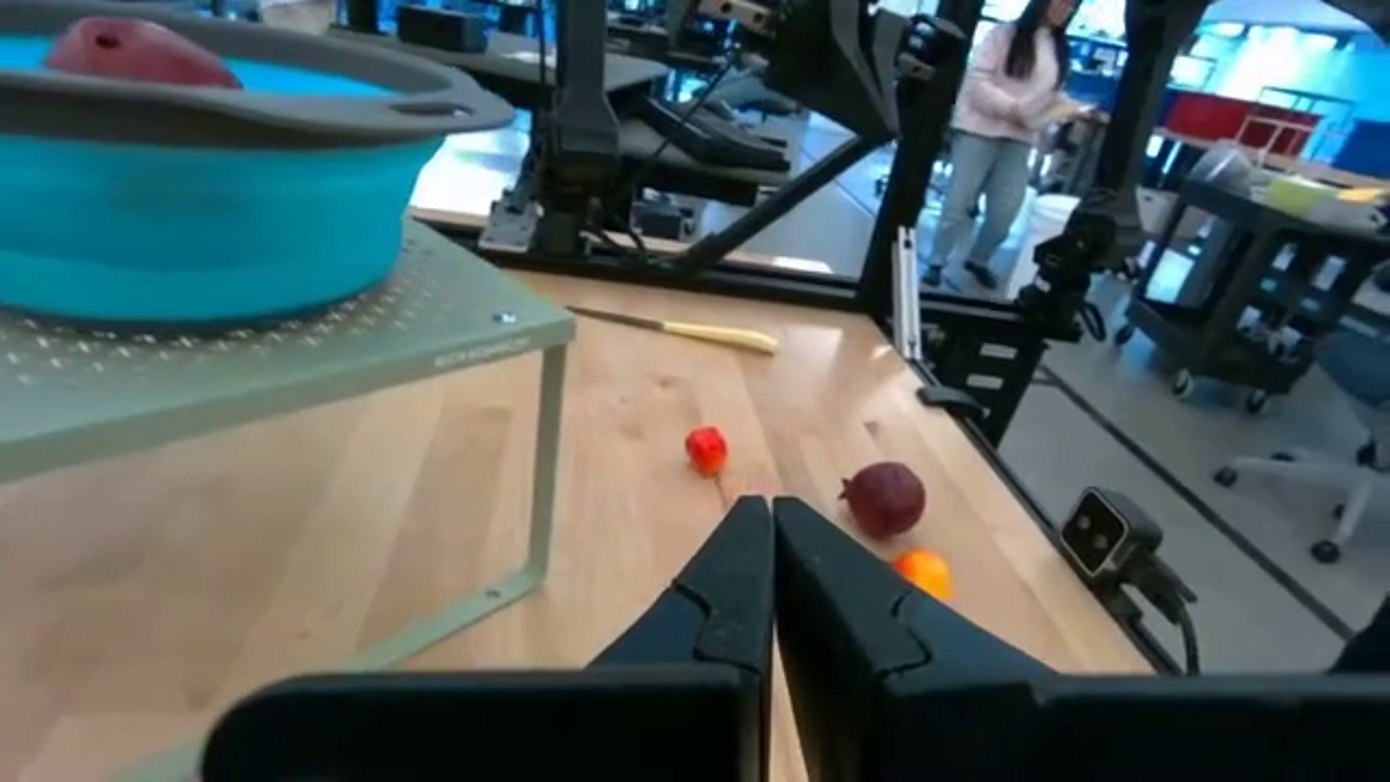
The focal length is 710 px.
Query: Teleop here, how wide is the dark red ball at pixel (885,492) so I can set the jaws?
(a) 8.9 cm
(b) 4.6 cm
Result: (b)
Query: What is the distance between the small red fruit at pixel (133,51) and the dark red ball at pixel (885,492), measured point to point?
(a) 22.4 cm
(b) 39.7 cm
Result: (b)
Query: Tell me the distance between the camera and the dark red ball at pixel (885,492).
(a) 43.9 cm
(b) 77.5 cm
Result: (a)
